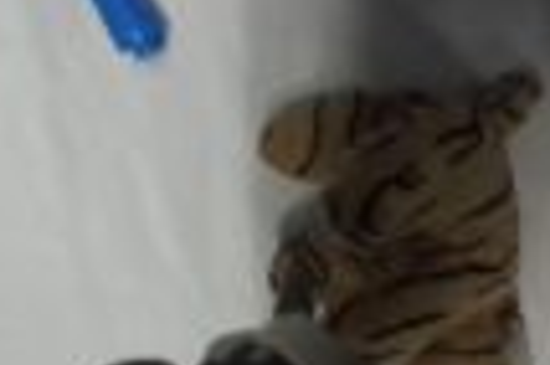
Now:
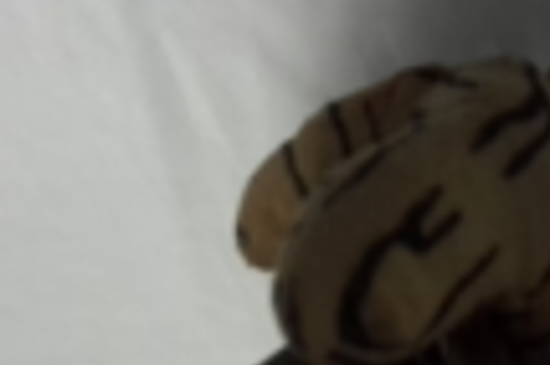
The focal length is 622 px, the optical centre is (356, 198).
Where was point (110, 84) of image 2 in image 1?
[67, 191]
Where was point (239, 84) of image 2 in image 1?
[206, 210]
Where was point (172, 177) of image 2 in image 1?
[121, 290]
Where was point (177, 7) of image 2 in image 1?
[151, 126]
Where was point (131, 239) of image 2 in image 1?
[67, 344]
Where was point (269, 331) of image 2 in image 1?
out of view
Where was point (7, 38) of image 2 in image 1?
out of view
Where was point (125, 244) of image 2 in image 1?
[61, 348]
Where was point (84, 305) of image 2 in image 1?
out of view
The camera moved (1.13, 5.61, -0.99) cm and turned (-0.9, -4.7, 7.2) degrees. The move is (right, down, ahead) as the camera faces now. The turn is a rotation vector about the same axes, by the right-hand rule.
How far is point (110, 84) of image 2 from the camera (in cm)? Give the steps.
Same point in image 1: (67, 191)
Lens distortion: small
With the camera's turn undone = (67, 191) rotated by (0.9, 4.7, -7.2) degrees = (128, 214)
Shift in y = 214 - 84 = 130 px
Pixels from centre = 214 - 198 = 16 px
Depth = (focal length · move down - pixels from centre · move ahead) / shift = (622 · 5.61 - 16 · (-0.99)) / 130 = (3489.42 - (-15.84)) / 130 = 3505.26 / 130 = 27.0 cm
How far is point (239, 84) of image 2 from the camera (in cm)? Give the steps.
Same point in image 1: (206, 210)
Lens distortion: small
With the camera's turn undone = (206, 210) rotated by (0.9, 4.7, -7.2) degrees = (261, 215)
Shift in y = 215 - 84 = 131 px
Pixels from centre = 215 - 198 = 17 px
Depth = (focal length · move down - pixels from centre · move ahead) / shift = (622 · 5.61 - 17 · (-0.99)) / 131 = (3489.42 - (-16.83)) / 131 = 3506.25 / 131 = 26.8 cm
